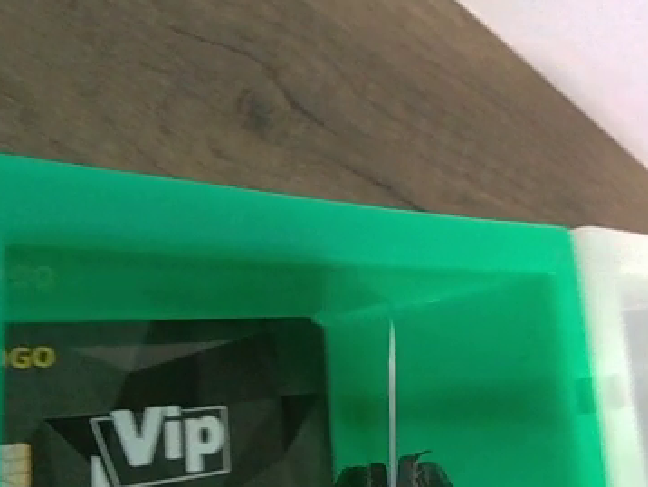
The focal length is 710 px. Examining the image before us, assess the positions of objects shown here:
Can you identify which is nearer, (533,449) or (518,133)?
(533,449)

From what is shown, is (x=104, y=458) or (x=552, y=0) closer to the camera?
(x=104, y=458)

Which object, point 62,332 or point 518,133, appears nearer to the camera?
point 62,332

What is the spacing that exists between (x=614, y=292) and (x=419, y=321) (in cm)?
4.5

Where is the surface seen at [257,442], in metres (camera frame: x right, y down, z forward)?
(-0.015, 0.047, 0.167)

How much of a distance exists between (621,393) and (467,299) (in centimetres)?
3.7

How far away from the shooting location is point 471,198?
0.249 m

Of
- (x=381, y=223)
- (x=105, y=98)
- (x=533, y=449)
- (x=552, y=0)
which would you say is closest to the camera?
(x=381, y=223)

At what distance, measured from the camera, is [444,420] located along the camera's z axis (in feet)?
0.526

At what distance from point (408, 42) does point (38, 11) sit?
12.1cm

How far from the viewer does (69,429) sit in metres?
0.144

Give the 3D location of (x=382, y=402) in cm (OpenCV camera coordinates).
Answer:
(1.4, 3.9, 17.1)

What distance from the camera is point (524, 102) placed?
27.8 cm

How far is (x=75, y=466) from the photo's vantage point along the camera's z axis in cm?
14.3

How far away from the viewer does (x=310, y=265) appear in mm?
113

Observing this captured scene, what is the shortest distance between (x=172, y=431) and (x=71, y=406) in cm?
2.2

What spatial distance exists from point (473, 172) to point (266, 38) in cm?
8.9

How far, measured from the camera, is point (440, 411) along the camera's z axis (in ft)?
0.528

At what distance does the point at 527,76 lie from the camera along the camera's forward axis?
0.283 meters

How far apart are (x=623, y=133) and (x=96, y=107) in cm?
23.2

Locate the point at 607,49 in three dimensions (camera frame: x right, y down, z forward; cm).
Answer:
(11.0, -7.6, 26.7)

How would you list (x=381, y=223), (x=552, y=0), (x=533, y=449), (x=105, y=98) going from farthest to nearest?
1. (x=552, y=0)
2. (x=105, y=98)
3. (x=533, y=449)
4. (x=381, y=223)

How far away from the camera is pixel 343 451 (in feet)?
0.585
